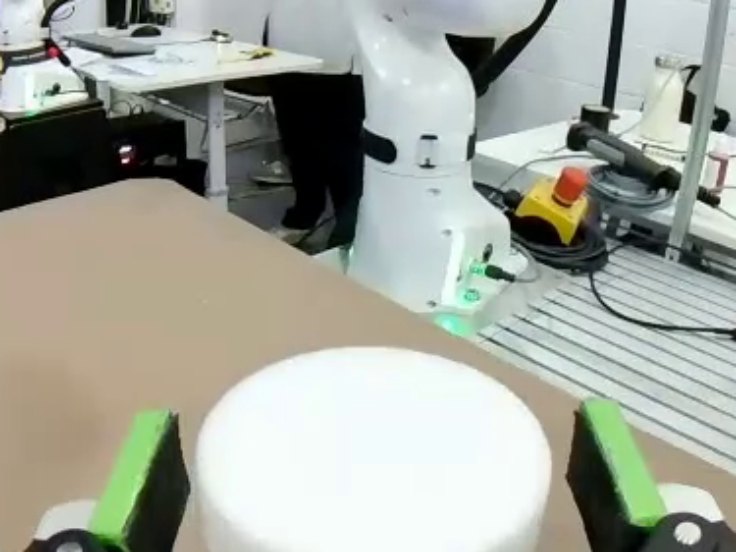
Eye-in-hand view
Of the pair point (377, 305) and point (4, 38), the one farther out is point (4, 38).
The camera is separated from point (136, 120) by 2.49 meters.
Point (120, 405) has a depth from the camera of 0.38 meters.
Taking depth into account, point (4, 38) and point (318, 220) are 1.43 meters apart.
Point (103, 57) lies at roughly 1.87 meters from the camera.
